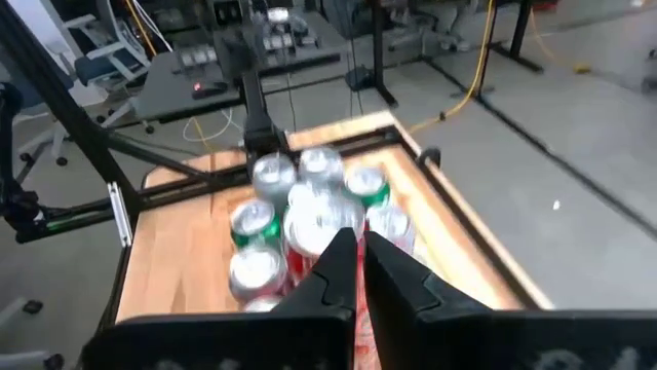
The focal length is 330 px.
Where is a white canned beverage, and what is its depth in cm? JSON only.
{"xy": [388, 221], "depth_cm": 37.4}
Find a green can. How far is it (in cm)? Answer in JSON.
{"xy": [365, 183], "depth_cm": 42.8}
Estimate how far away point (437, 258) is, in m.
0.668
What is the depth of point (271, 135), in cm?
80.5
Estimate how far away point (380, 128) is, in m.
0.992
